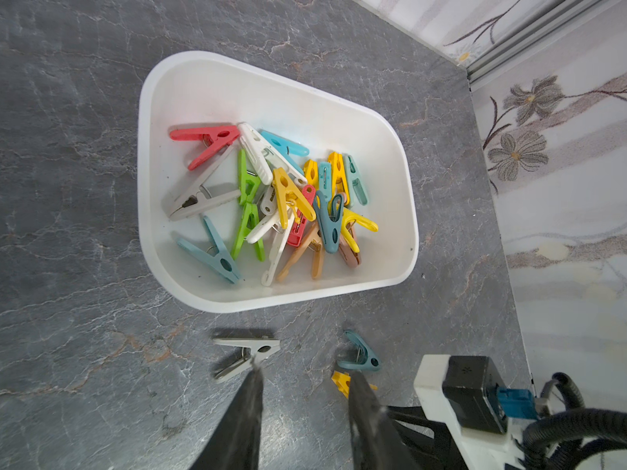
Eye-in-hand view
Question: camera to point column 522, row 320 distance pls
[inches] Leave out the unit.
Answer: 23.7

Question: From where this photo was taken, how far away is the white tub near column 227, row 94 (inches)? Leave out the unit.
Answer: 7.9

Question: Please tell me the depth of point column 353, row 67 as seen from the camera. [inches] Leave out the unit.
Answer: 14.4

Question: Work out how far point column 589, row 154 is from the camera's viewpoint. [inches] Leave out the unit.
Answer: 19.9

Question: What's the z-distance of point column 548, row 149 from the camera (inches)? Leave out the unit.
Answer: 21.7

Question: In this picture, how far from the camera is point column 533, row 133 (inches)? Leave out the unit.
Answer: 22.4

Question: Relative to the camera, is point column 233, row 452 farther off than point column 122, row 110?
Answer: No

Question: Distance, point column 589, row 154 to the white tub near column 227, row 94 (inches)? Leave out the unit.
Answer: 25.8

